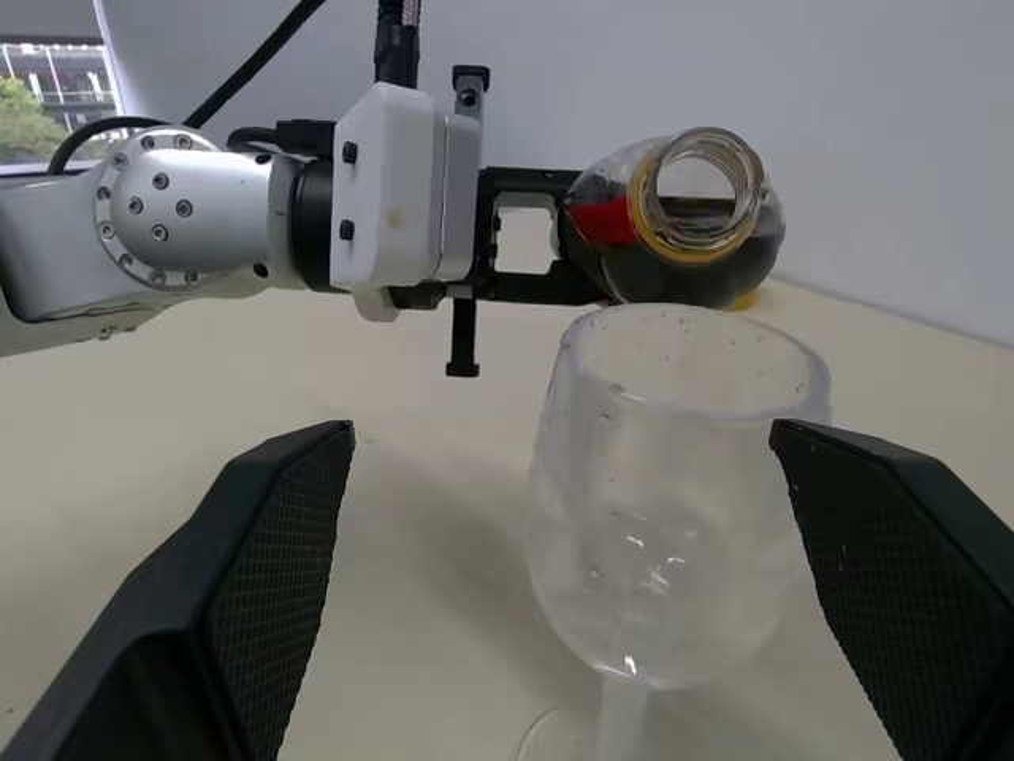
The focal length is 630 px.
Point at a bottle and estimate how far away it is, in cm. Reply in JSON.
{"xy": [656, 214], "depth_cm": 18.8}
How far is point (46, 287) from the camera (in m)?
0.23
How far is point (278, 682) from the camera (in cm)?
7.1
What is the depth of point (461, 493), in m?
0.37
